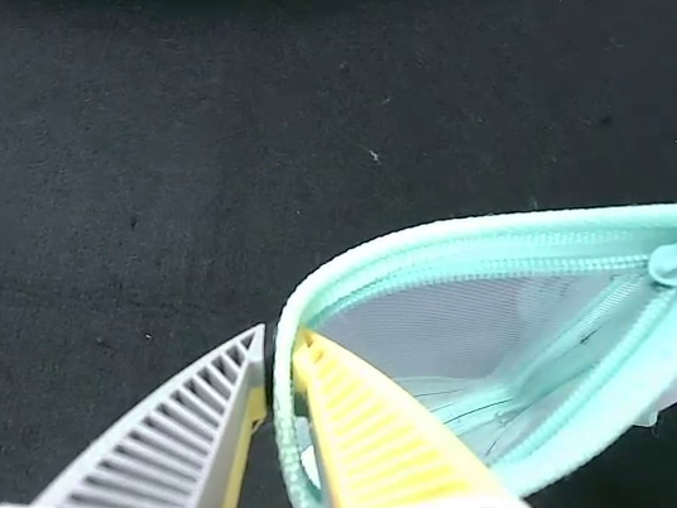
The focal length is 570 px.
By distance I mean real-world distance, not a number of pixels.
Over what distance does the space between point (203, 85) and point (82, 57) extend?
6.8 centimetres

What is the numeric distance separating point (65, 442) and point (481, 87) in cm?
27.6

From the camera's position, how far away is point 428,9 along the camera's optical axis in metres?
0.320

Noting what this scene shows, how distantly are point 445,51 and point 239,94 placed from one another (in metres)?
0.114

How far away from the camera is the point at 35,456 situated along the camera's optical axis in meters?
0.265

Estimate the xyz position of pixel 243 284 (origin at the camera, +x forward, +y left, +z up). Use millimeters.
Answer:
(285, 48, -16)

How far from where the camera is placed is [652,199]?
0.307 metres

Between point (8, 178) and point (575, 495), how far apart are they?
31.9 centimetres

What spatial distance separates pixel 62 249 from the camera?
0.284 metres

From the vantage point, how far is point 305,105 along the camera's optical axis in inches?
12.02

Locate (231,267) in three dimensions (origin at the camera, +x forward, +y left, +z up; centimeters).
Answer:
(28.7, 5.4, -0.7)

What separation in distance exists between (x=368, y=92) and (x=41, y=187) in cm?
17.8

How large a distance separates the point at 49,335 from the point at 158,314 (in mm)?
54

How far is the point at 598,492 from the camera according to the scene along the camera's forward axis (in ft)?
0.907

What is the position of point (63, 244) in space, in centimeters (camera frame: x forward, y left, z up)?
(28.5, 13.9, 0.5)

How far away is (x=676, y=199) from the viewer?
0.308m

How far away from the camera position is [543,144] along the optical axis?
309 millimetres

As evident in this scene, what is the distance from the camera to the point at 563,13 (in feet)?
1.061
